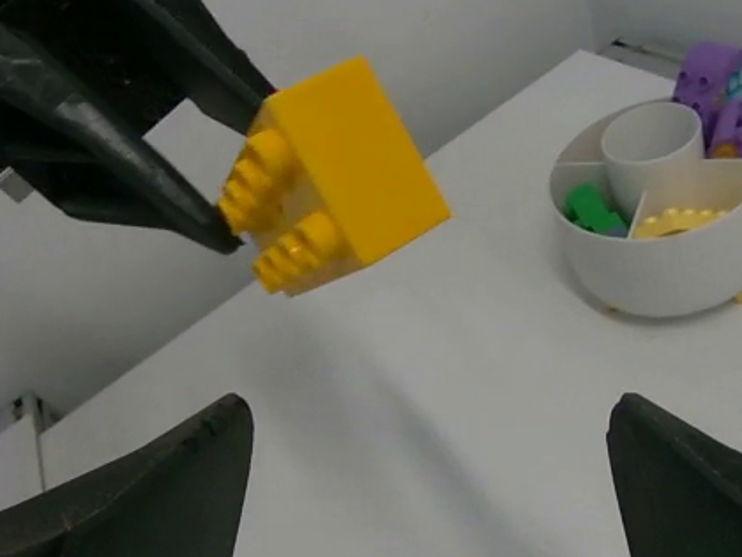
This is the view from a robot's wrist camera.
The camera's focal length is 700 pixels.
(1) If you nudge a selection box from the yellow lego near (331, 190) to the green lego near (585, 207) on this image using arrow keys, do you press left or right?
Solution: right
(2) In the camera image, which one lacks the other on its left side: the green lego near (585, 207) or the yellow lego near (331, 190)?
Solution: the yellow lego
